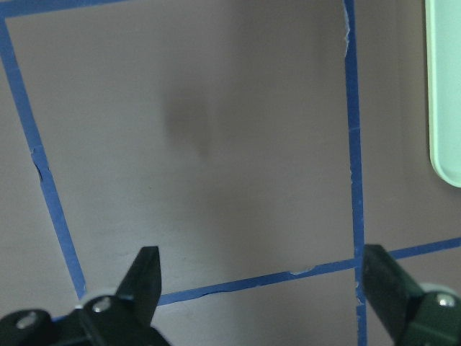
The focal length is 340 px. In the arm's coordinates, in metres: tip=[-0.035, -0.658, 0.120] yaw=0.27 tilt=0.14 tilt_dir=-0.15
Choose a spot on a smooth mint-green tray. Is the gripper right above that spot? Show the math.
Smooth mint-green tray: pixel (442, 12)
Where the gripper would land: (235, 183)
Gap right in the image ≈ 0.158 m
Gap up in the image ≈ 0.125 m
Image right, in the arm's axes = (cos(yaw), sin(yaw)) = (cos(0.27), sin(0.27)) = (0.964, 0.267)
Image up, in the arm's axes = (-sin(yaw), cos(yaw)) = (-0.267, 0.964)
Move = gap right × image right + gap up × image up = 0.158 × (0.964, 0.267) + 0.125 × (-0.267, 0.964) = (0.119, 0.163) m
Target = tip + move = (-0.035, -0.658) + (0.119, 0.163) = (0.084, -0.495) m
Distance to move = √(0.119² + 0.163²) = 0.202 m
Lined up (within 0.02 m)? 0.202 ≥ 0.02, so no
